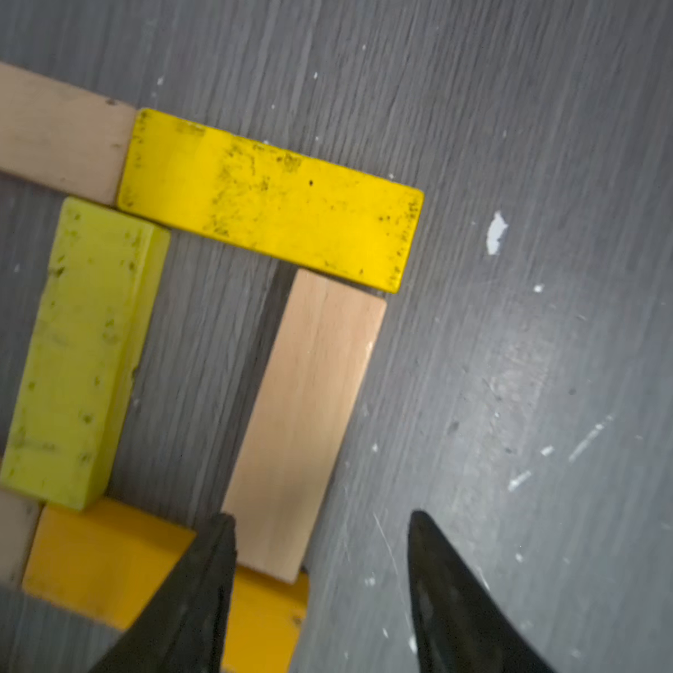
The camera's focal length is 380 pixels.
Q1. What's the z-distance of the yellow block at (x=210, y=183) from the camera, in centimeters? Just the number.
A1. 11.2

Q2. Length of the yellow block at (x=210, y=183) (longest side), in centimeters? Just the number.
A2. 8.8

